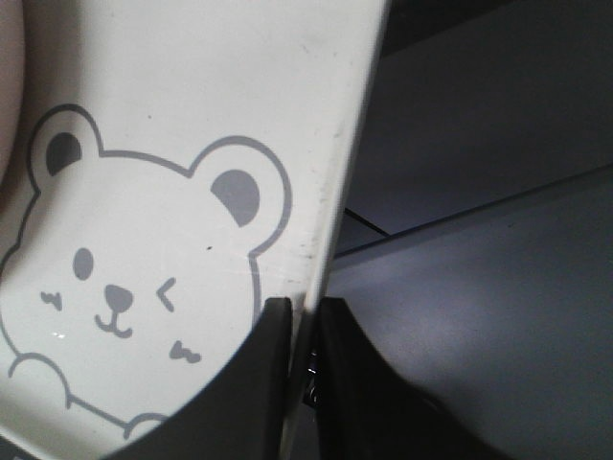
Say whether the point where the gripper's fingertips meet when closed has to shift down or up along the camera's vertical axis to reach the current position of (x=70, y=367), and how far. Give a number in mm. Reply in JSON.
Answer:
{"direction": "down", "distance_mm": 23}

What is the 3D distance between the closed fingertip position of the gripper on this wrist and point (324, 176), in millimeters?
43

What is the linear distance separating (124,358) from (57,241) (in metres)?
0.047

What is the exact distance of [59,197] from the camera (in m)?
0.160

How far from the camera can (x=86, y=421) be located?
6.43 inches

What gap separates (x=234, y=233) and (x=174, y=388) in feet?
0.178

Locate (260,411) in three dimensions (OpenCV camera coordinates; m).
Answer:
(-0.007, 0.029, 0.069)

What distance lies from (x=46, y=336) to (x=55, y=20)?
0.108 metres

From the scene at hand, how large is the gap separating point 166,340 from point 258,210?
5.3cm

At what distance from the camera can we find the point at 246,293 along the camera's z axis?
14.3 cm

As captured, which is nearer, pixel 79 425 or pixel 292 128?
pixel 292 128

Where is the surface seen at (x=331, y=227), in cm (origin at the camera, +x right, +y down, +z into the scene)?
(0.6, 0.3, 12.5)

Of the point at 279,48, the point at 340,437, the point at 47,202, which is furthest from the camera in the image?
the point at 47,202

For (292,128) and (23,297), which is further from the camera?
(23,297)

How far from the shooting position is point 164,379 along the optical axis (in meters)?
0.153

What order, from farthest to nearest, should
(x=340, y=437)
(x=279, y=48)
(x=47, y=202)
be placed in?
(x=47, y=202) → (x=279, y=48) → (x=340, y=437)

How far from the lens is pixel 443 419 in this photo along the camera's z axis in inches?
2.72

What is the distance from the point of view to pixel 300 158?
0.448ft

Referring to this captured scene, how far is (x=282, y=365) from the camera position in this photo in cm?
8.5

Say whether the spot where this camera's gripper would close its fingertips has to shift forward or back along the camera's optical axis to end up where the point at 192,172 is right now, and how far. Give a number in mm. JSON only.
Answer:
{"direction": "forward", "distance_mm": 30}

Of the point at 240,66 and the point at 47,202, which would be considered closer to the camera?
the point at 240,66

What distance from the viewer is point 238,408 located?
0.070 metres

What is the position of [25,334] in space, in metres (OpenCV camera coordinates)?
(-0.101, 0.043, 0.170)

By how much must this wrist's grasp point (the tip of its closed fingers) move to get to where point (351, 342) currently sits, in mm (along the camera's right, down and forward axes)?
(8, -5, -28)

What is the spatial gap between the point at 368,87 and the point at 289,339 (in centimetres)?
6.8

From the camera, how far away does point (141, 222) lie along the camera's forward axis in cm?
15.6

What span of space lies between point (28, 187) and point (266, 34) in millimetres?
100
